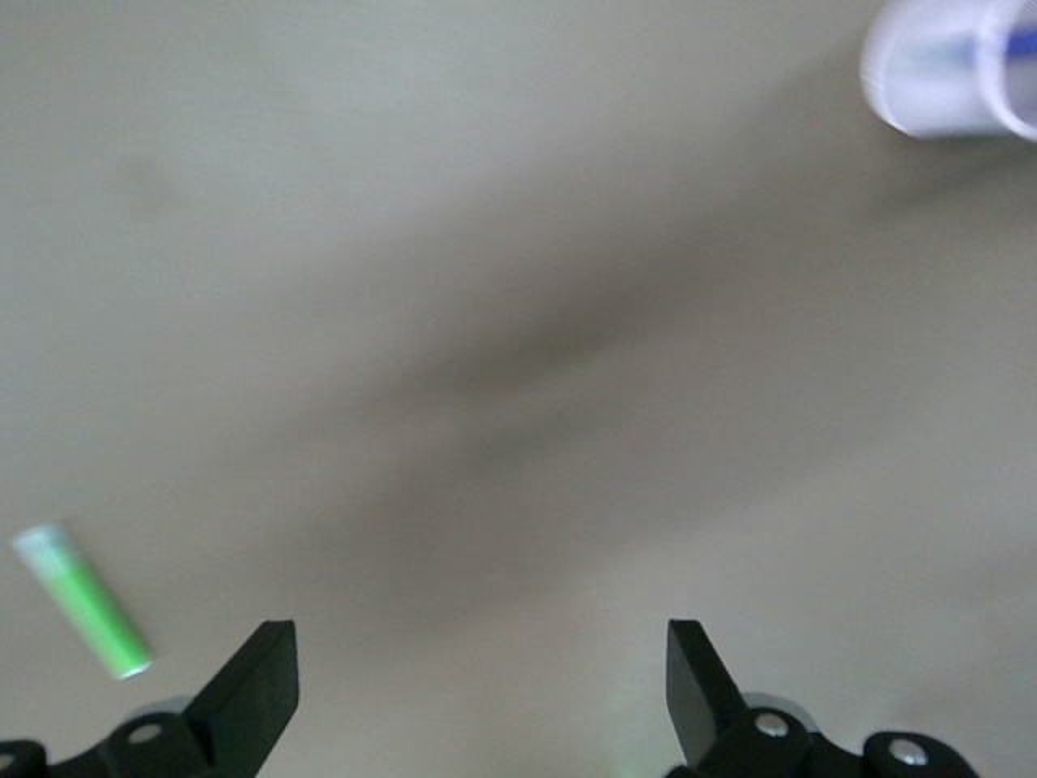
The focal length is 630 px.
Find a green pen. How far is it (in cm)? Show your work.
Location: (86, 602)
Edge pixels: (31, 528), (141, 671)
Span in pixels = √((141 − 31)² + (671 − 528)²) = 180 px
True span ≈ 13.7 cm
Depth = focal length × true span ÷ span in pixels = 630 × 13.7 ÷ 180 = 48.0 cm
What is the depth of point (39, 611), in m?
0.45
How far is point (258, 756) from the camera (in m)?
0.13
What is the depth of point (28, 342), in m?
0.39
